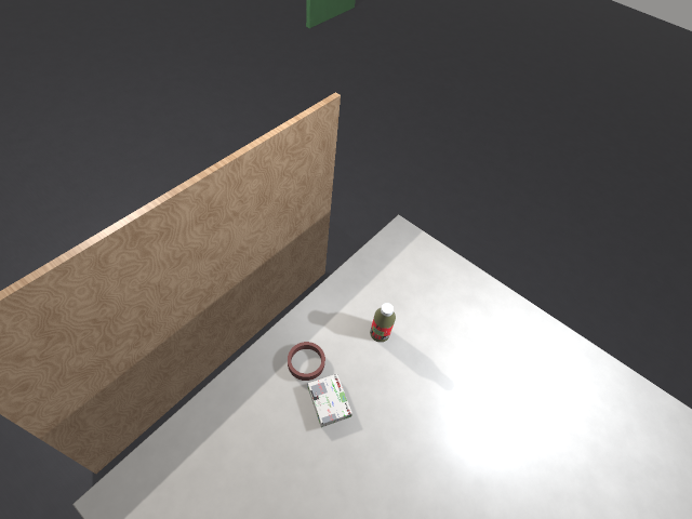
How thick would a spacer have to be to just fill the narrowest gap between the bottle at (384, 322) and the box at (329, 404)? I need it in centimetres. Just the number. 14.4
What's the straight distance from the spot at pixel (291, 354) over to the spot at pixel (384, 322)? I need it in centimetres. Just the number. 24.3
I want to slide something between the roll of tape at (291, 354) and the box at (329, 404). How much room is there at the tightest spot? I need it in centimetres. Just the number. 1.4
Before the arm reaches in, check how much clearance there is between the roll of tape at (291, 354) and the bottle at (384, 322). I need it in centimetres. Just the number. 13.8
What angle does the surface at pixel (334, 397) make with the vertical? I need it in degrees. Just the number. 90
